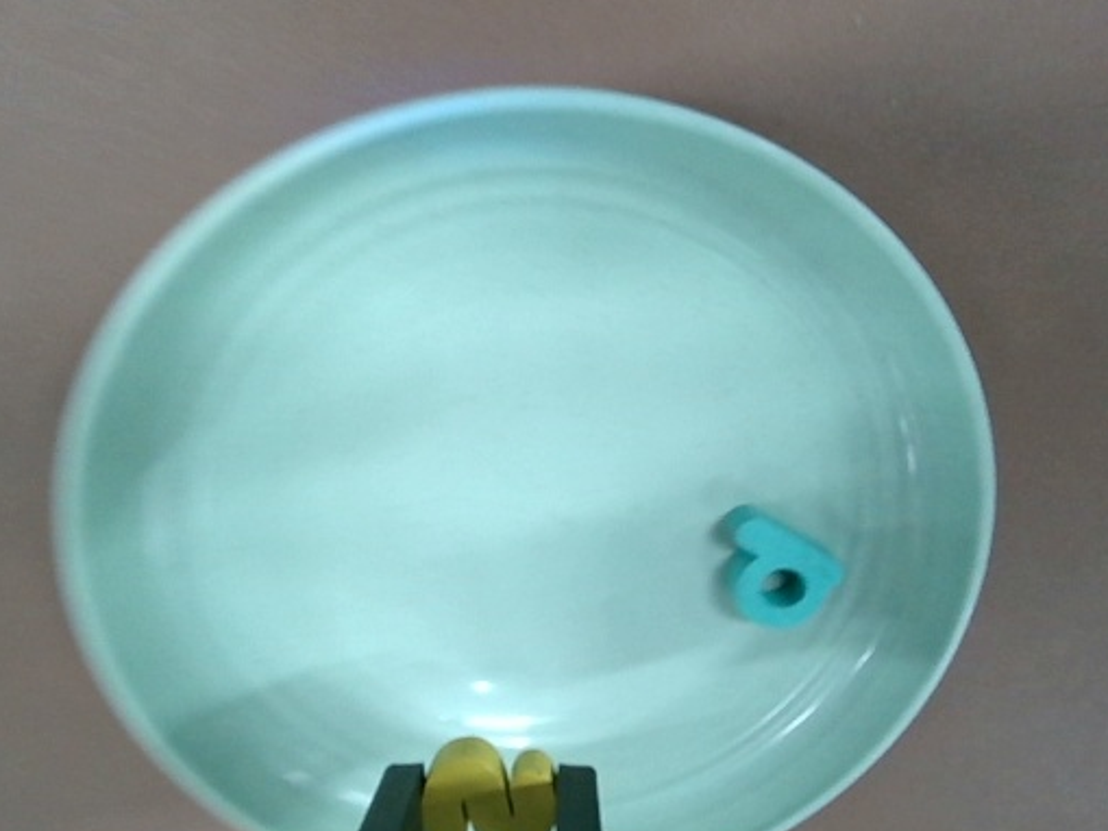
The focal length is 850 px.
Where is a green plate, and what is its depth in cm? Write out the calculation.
Location: (281, 418)
Edges: (58, 450), (993, 501)
Size in the image = sqrt((993 - 58)^2 + (501 - 450)^2) = 936 px
Actual size: about 19.0 cm
Depth = focal length * actual size / size in the image = 850 * 19.0 / 936 = 17.3 cm
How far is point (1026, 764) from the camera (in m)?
0.25
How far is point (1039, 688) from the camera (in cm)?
23.7
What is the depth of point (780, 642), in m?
0.22
